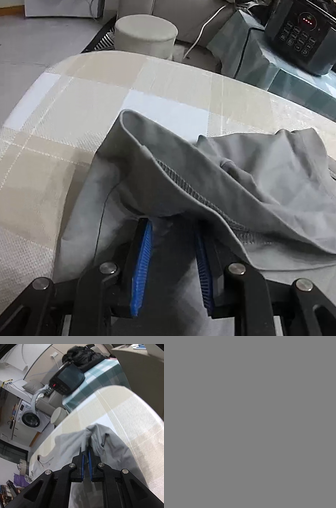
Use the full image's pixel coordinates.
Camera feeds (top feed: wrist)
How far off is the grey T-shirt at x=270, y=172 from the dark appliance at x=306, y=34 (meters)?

About 0.621 meters apart.

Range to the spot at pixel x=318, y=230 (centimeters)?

14.6 centimeters or so.

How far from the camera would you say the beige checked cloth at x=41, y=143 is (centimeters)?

It's 15.3 centimeters away.

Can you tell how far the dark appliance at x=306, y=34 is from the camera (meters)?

Maybe 0.494 meters.

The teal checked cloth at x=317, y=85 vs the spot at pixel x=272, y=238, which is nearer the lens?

It looks like the spot at pixel x=272, y=238 is nearer.

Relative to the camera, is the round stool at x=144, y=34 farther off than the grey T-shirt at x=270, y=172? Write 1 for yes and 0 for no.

1

